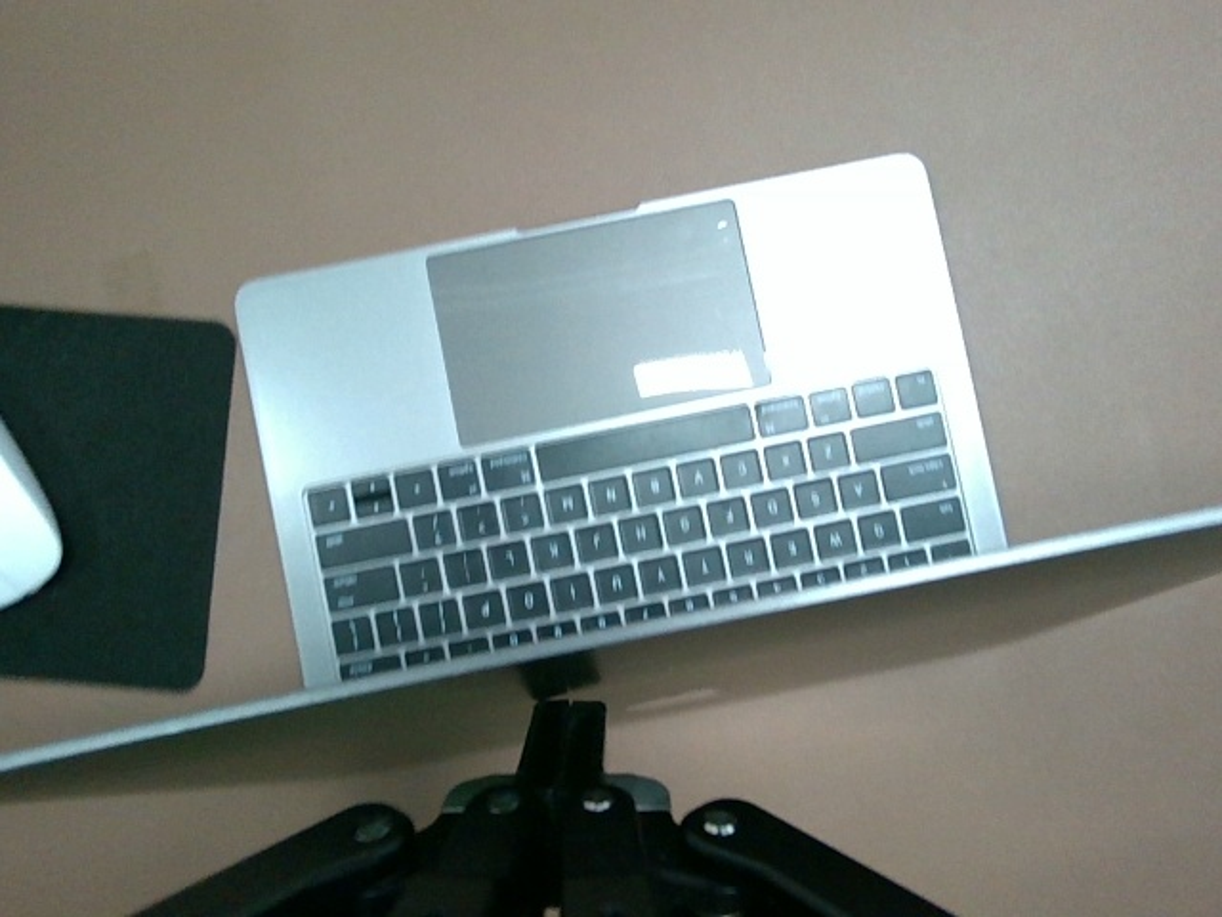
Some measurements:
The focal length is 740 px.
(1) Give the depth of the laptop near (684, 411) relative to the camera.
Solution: Maybe 31.4 cm.
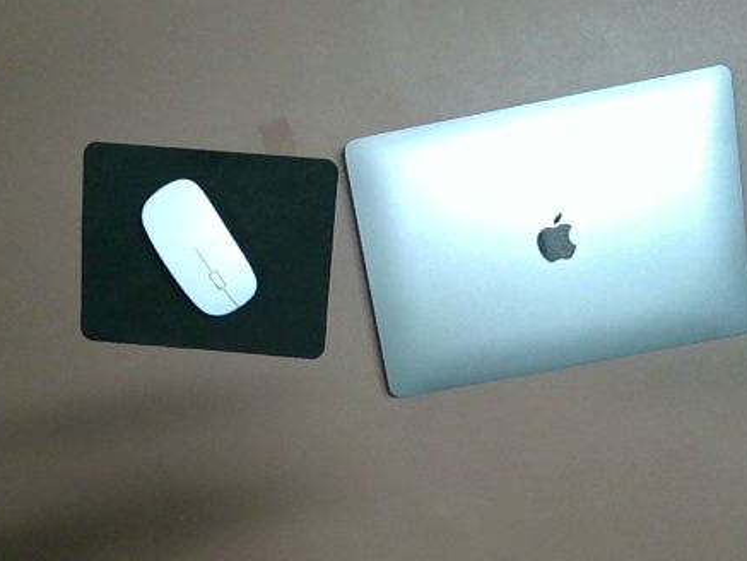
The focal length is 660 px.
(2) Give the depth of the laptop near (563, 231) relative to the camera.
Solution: Maybe 52.7 cm.
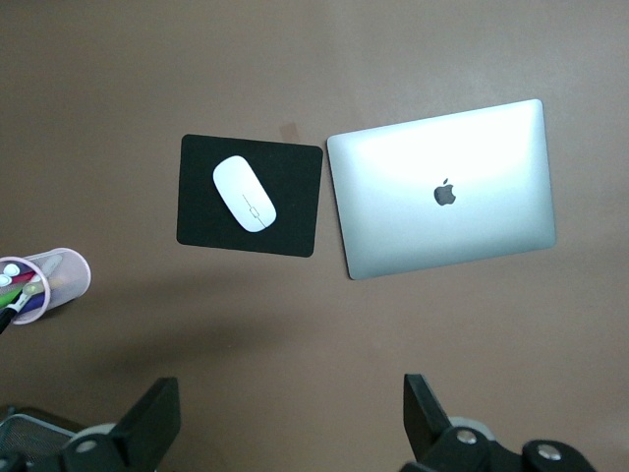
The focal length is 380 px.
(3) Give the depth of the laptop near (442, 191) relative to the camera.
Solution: Maybe 54.1 cm.
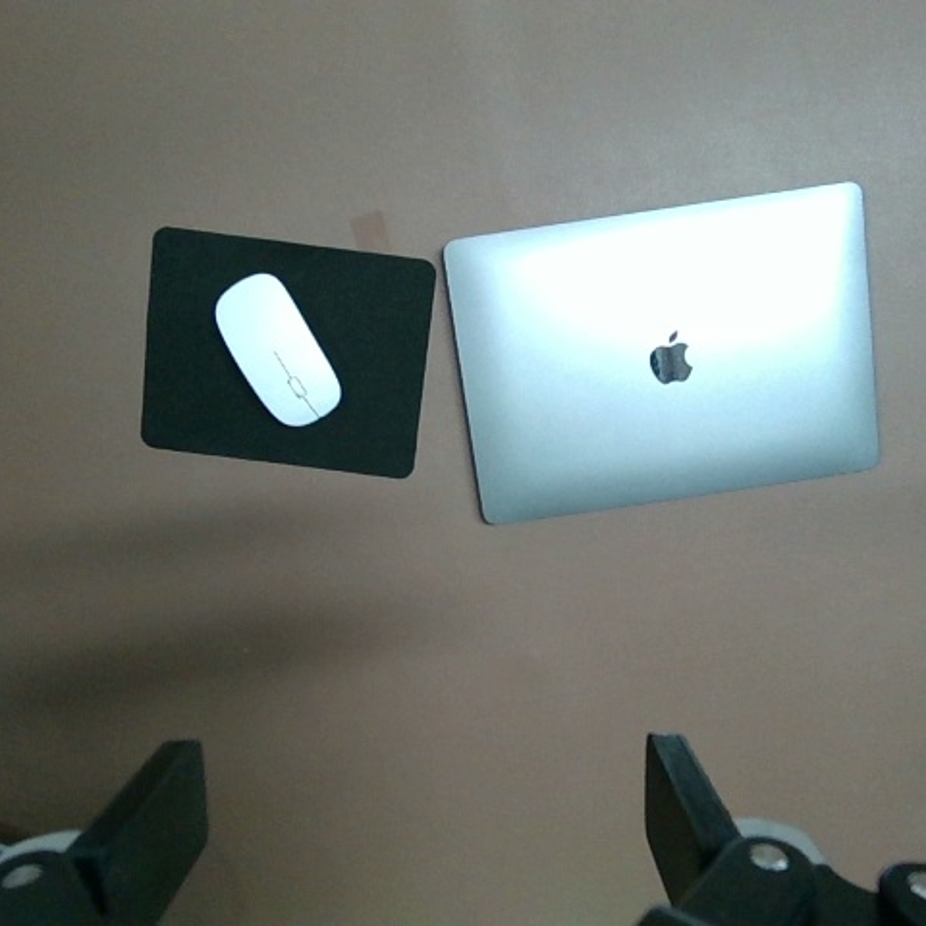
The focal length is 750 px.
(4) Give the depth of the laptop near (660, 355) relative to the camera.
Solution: Maybe 54.7 cm.
